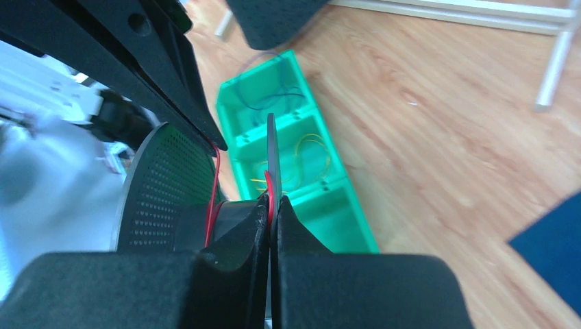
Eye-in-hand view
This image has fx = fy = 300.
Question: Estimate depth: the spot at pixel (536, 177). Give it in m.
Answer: 0.413 m

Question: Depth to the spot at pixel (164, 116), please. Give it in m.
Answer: 0.157 m

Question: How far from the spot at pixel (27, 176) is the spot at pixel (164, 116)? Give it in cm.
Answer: 80.7 cm

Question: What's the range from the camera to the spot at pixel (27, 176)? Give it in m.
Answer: 0.718 m

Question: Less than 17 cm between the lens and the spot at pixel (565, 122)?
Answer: No

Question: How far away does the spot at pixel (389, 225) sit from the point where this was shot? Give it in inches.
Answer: 17.8 in

